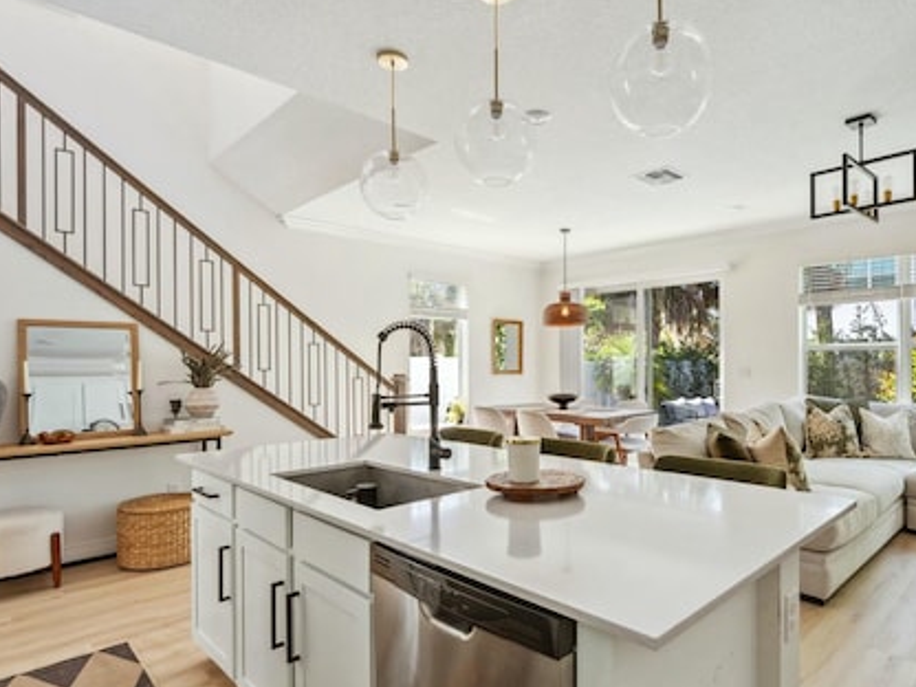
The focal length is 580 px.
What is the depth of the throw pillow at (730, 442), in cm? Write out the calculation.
Endpoints: (706, 450), (751, 450)
Actual span ≈ 24.9 cm
Span in pixels = 751 - 706 = 45 px
Distance = focal length · actual span / span in pixels = 580 · 24.9 / 45 = 320.9 cm
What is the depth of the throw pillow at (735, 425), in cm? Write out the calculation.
Endpoints: (719, 413), (762, 437)
Actual span ≈ 32.2 cm
Span in pixels = √((762 - 719)² + (437 - 413)²) = 49 px
Distance = focal length · actual span / span in pixels = 580 · 32.2 / 49 = 381.1 cm
